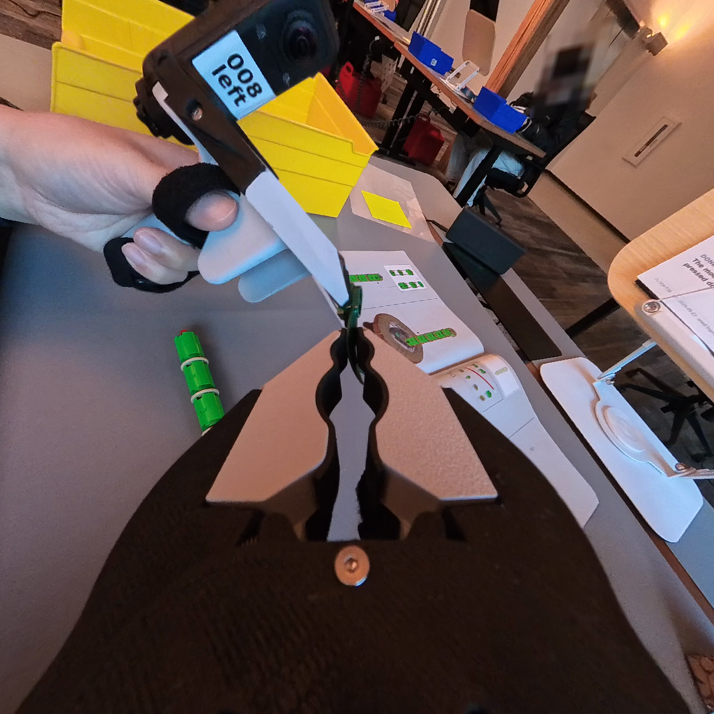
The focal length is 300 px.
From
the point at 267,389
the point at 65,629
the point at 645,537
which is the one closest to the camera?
the point at 267,389

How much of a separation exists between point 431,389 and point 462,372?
24.4 centimetres

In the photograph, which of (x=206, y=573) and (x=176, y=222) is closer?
(x=206, y=573)

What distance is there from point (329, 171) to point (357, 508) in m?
0.36

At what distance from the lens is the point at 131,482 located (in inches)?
6.66

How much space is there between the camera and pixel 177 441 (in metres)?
0.19

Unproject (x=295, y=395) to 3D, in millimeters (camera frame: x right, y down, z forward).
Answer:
(-19, 12, 93)

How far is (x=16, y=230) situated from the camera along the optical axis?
225 millimetres

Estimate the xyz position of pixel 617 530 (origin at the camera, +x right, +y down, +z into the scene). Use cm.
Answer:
(26.2, 17.4, 30.1)

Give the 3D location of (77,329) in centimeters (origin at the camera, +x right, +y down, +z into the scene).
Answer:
(-19.0, -1.9, 20.4)

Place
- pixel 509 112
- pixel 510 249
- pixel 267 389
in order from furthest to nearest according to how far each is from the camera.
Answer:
pixel 509 112, pixel 510 249, pixel 267 389

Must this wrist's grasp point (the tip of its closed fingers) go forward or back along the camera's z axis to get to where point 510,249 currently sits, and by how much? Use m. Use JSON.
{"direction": "forward", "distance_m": 0.359}

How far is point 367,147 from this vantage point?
14.21 inches

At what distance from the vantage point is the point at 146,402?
7.70 inches

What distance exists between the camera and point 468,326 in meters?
0.41

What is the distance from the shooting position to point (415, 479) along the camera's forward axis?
0.07 metres

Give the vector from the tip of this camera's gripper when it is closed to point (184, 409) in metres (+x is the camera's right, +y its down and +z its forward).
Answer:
(-0.115, 0.049, 0.049)

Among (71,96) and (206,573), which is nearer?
(206,573)

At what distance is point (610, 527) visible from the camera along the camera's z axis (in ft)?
0.98

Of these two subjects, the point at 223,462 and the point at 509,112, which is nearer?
the point at 223,462

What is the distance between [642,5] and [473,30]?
17.561 feet

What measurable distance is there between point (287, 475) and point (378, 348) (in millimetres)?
61

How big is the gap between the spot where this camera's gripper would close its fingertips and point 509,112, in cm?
237.6

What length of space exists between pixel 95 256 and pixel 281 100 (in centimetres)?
37.3

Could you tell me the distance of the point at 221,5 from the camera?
0.16 meters

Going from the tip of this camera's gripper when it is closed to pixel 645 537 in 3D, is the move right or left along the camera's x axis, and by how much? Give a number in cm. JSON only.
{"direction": "right", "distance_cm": 30.2}

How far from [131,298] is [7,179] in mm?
91
